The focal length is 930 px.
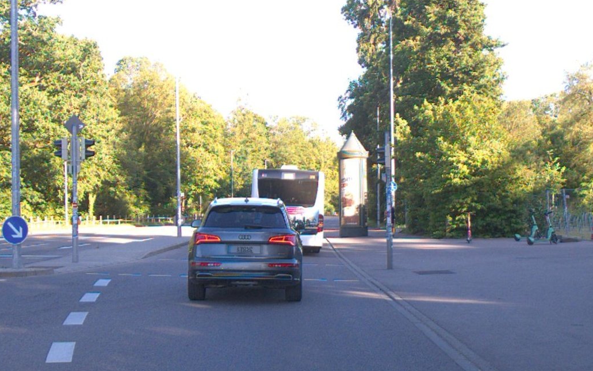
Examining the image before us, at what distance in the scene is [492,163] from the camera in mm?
42291

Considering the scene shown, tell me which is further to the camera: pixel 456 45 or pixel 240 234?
pixel 456 45

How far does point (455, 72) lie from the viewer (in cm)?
5874

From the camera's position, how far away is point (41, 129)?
222 feet

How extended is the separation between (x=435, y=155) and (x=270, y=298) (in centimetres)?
3466

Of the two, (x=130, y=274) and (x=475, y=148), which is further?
(x=475, y=148)

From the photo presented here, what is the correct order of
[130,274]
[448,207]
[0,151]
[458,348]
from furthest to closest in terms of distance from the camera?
[0,151] → [448,207] → [130,274] → [458,348]

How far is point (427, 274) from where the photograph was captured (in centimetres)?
2002

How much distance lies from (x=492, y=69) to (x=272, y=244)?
51603 millimetres

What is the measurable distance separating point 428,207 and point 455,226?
5378 mm

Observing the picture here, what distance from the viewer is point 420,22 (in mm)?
60279

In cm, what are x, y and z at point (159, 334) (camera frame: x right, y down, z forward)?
(-157, 162, 1058)

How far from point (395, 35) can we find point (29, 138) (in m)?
30.0

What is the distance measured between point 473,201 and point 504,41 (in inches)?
797

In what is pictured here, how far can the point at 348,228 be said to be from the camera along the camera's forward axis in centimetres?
4970

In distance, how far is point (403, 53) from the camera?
65508 mm

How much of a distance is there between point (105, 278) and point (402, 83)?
51.5 metres

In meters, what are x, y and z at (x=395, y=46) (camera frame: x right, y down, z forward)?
(7.07, -9.45, 66.84)

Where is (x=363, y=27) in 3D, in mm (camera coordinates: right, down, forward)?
(5713, -12928, 79995)

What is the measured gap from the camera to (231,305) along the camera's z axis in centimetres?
1376

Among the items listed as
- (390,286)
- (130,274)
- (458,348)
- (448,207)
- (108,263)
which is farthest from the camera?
(448,207)

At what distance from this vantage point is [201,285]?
14.5 metres

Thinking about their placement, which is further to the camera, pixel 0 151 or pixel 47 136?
pixel 47 136
